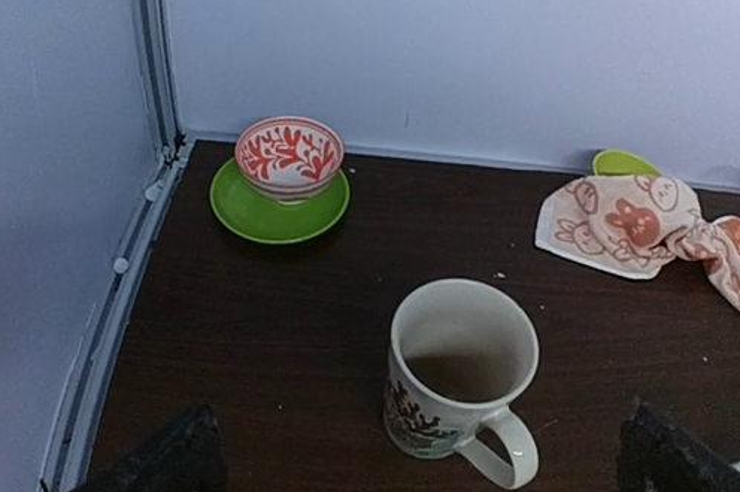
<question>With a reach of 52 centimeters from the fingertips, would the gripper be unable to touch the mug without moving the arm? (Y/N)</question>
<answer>N</answer>
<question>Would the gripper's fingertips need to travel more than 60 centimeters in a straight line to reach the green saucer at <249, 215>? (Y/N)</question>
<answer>N</answer>
